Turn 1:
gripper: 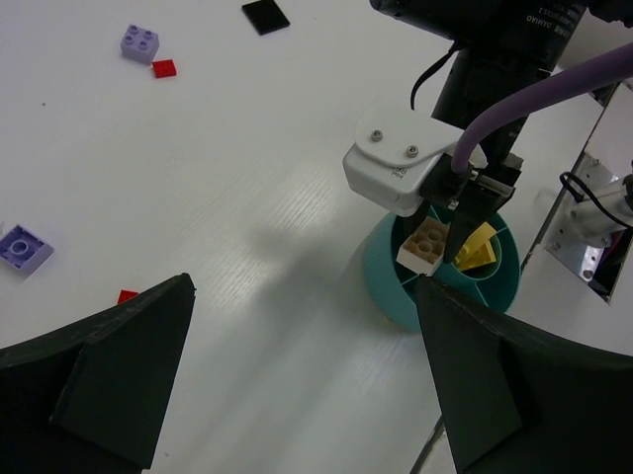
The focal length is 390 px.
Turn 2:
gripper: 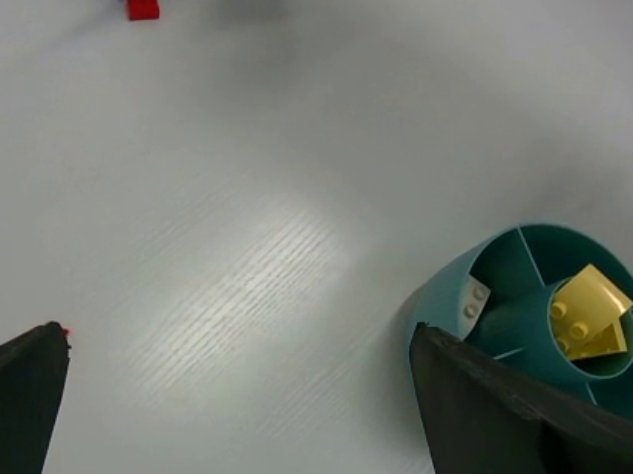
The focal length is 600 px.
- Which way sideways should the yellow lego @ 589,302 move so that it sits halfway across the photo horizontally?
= left
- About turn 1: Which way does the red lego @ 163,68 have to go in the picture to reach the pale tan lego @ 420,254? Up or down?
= down
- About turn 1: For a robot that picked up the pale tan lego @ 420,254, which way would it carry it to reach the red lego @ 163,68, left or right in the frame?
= left
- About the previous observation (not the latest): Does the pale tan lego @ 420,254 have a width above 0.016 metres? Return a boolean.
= True
